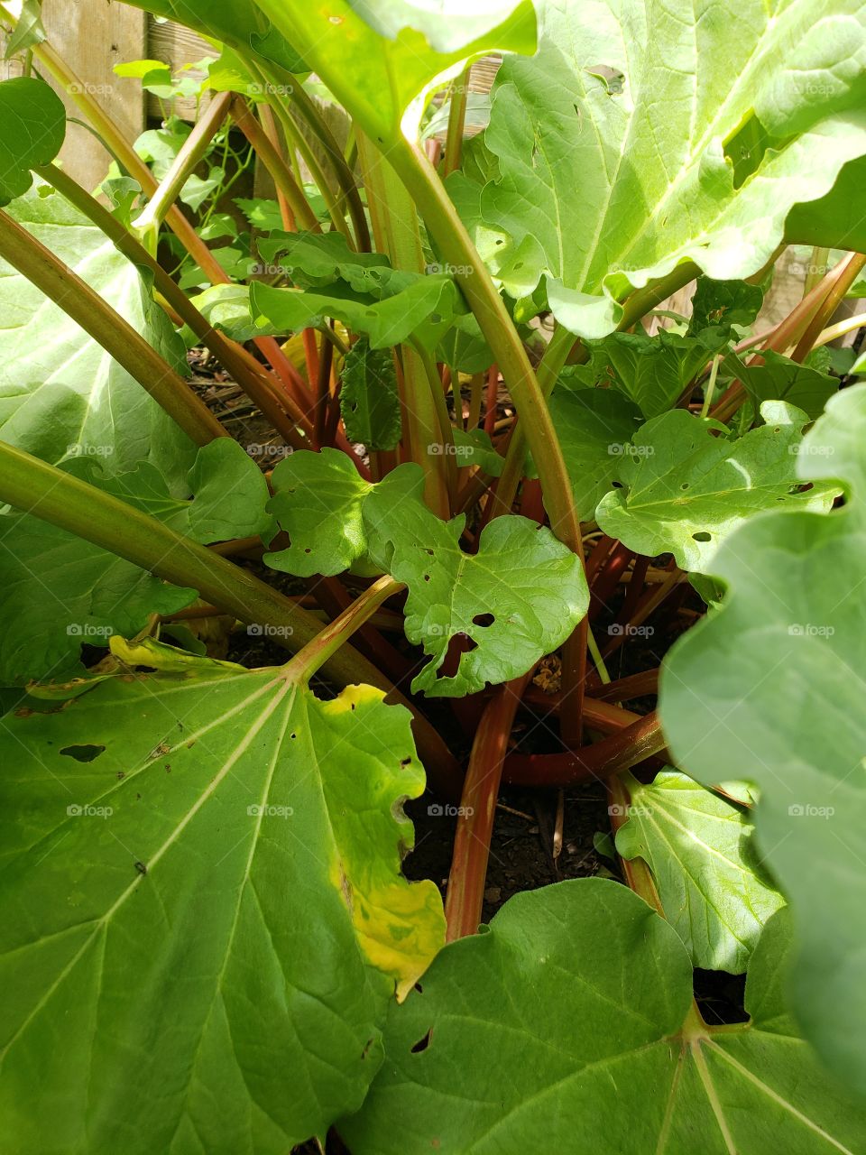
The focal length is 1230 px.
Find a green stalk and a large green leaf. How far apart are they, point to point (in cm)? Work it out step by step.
Green stalk: pixel (495, 333), depth: about 70.0 cm
Large green leaf: pixel (434, 568), depth: about 69.6 cm
Offset across the image: about 13.8 cm
Depth offset = 70.0 - 69.6 = 0.4 cm
Total distance = sqrt(offset across the image^2 + depth offset^2) = sqrt(13.8^2 + 0.4^2) = 13.8 cm
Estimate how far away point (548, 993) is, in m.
0.647
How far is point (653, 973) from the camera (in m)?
0.659
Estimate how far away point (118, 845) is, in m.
0.654
